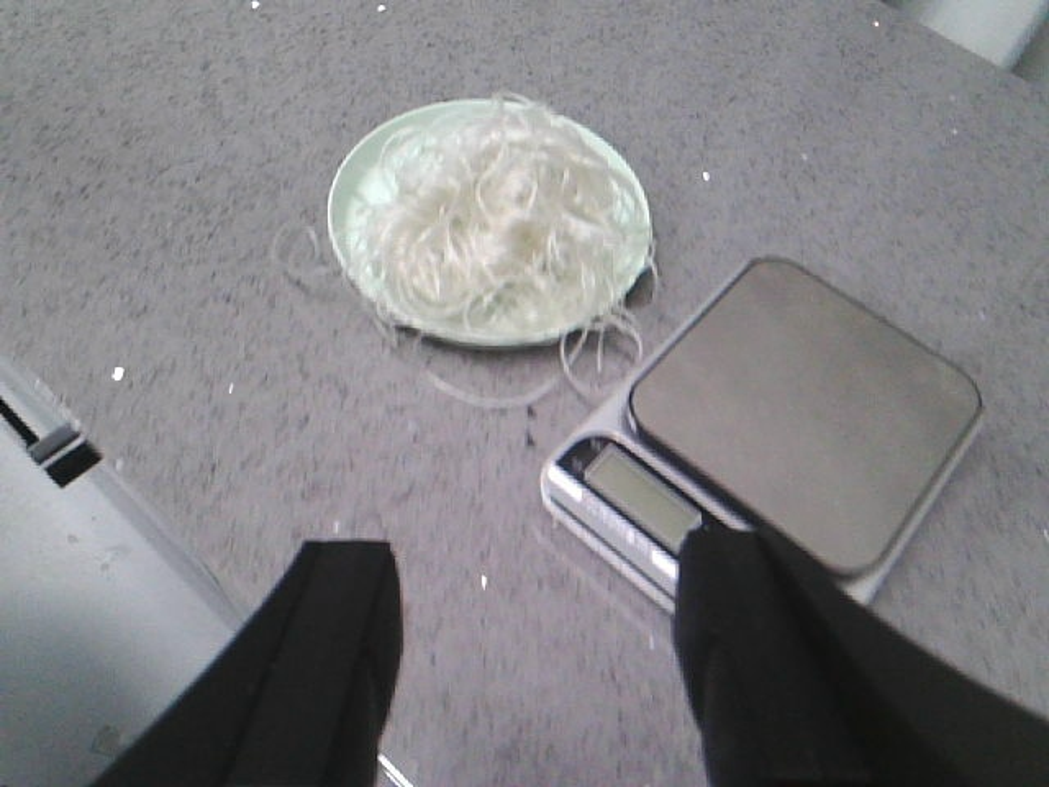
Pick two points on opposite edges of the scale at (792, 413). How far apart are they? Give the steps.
Real span ≈ 14.3 cm
Edge pixels: (637, 372), (902, 549)
Span in the image = √((902 - 637)² + (549 - 372)²) = 319 px
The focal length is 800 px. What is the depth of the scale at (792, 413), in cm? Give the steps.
Depth = focal length · real span / span in the image = 800 · 14.3 / 319 = 35.9 cm
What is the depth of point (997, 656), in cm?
37.6
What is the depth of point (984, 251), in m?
0.511
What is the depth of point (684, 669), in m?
0.111
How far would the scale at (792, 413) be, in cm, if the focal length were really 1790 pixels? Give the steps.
Depth = focal length · real span / span in the image = 1790 · 14.3 / 319 = 80.2 cm
